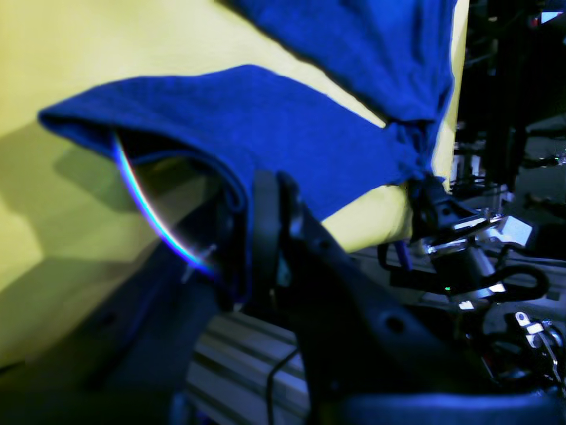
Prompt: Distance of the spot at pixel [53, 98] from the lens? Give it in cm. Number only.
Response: 12.0

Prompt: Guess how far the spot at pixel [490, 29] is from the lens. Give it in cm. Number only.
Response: 71.7

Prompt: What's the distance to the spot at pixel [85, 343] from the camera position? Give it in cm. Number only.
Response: 5.5

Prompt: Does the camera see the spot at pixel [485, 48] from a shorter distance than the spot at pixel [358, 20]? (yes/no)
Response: No.

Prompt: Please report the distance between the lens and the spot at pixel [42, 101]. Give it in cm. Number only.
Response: 11.8

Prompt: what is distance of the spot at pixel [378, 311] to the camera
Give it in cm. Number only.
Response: 6.8

